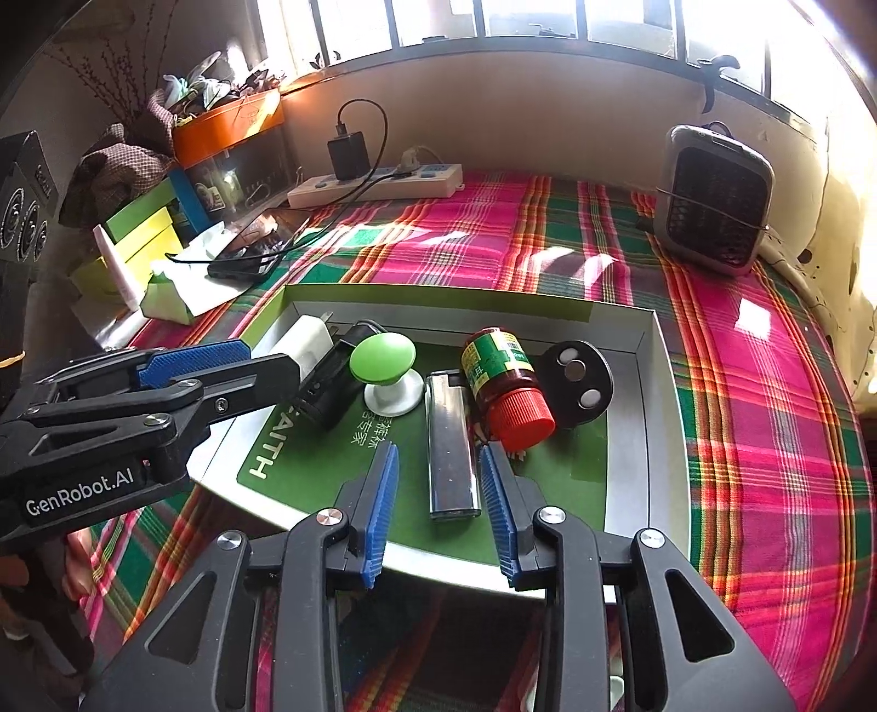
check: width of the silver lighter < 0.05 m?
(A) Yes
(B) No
A
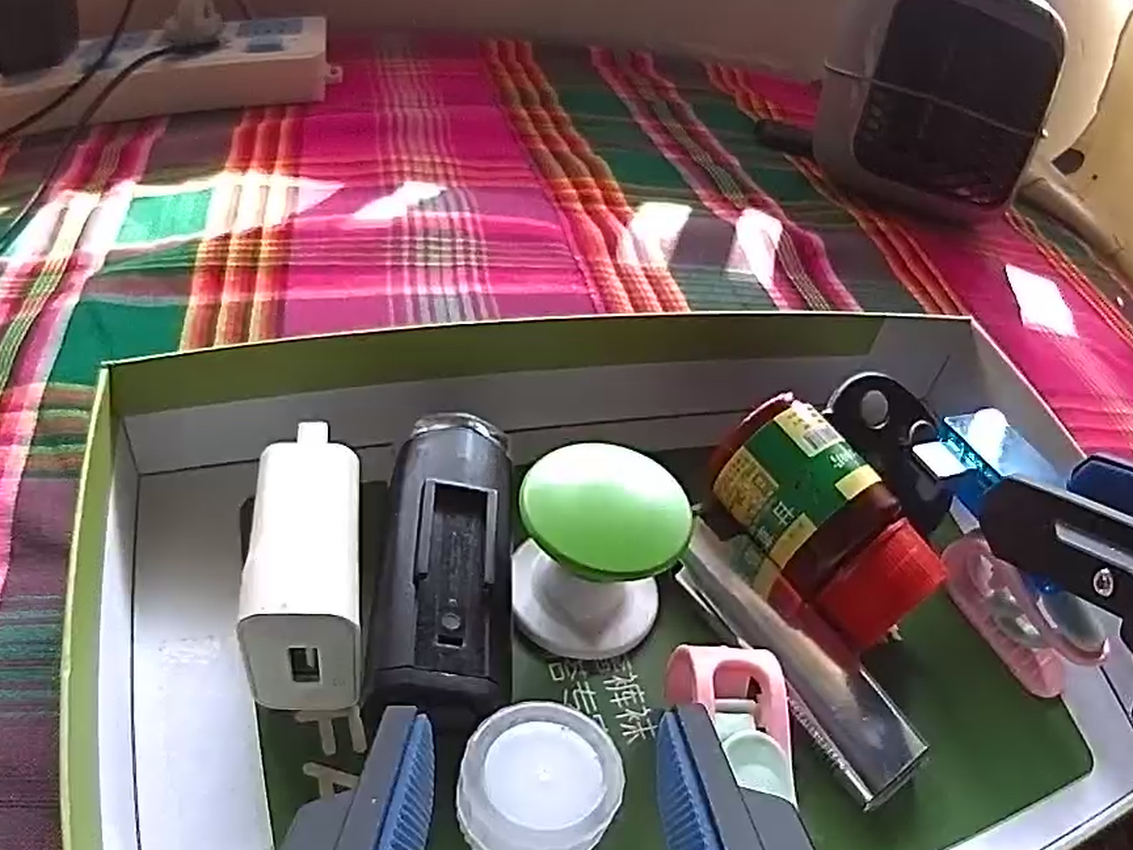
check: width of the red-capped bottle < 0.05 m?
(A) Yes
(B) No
A
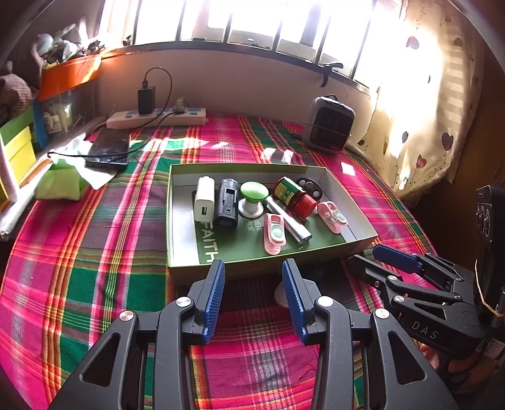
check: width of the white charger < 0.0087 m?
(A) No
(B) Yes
A
